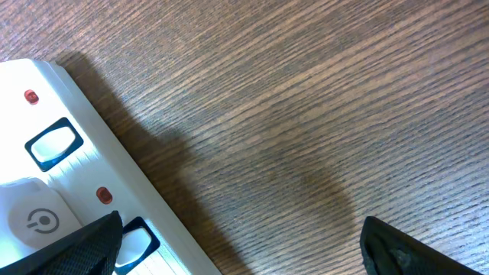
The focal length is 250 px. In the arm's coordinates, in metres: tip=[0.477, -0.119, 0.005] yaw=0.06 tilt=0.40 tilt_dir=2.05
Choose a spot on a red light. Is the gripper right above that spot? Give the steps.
Red light: at (31, 96)
Spot straight below the gripper: (248, 211)
Offset right in the image ≈ -0.091 m
Offset up in the image ≈ 0.051 m
Image right, in the arm's axes = (cos(yaw), sin(yaw)) = (cos(0.06), sin(0.06)) = (0.998, 0.060)
Image up, in the arm's axes = (-sin(yaw), cos(yaw)) = (-0.060, 0.998)
Move = offset right × image right + offset up × image up = -0.091 × (0.998, 0.060) + 0.051 × (-0.060, 0.998) = (-0.094, 0.045) m
Target = tip + move = (0.477, -0.119) + (-0.094, 0.045) = (0.383, -0.074) m
Distance to move = √((-0.094)² + 0.045²) = 0.104 m
Lined up (within 0.02 m)? 0.104 ≥ 0.02, so no
